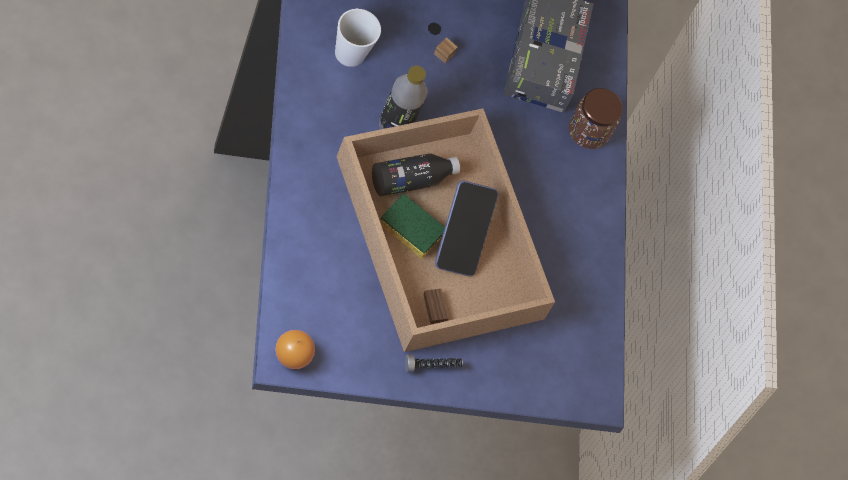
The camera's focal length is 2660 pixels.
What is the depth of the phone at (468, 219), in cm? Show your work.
Physical size ≈ 15.8 cm
Opposite edges: (453, 272), (479, 184)
Size in pixels = sqrt((479 - 453)^2 + (272 - 184)^2) = 92 px
Distance from the camera = focal length * physical size / size in pixels = 2660 * 15.8 / 92 = 456.8 cm
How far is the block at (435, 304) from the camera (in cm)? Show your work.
Physical size ≈ 5.6 cm
Opposite edges: (432, 290), (439, 322)
Size in pixels = sqrt((439 - 432)^2 + (322 - 290)^2) = 33 px
Distance from the camera = focal length * physical size / size in pixels = 2660 * 5.6 / 33 = 451.4 cm
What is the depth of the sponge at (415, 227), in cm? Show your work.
Physical size ≈ 9.9 cm
Opposite edges: (390, 207), (434, 243)
Size in pixels = sqrt((434 - 390)^2 + (243 - 207)^2) = 57 px
Distance from the camera = focal length * physical size / size in pixels = 2660 * 9.9 / 57 = 462.0 cm
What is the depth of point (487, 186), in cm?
456.0
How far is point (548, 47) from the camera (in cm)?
472.9
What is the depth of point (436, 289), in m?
4.540
